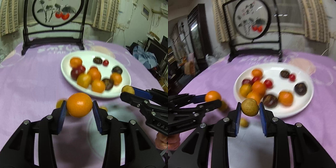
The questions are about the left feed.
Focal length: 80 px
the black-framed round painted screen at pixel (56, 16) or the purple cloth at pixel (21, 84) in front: the purple cloth
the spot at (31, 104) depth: 16.0 centimetres
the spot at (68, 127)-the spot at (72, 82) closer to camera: the spot at (68, 127)
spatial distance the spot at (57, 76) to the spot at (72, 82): 8.4 centimetres
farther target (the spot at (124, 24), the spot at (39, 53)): the spot at (124, 24)
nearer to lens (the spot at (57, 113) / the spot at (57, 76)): the spot at (57, 113)
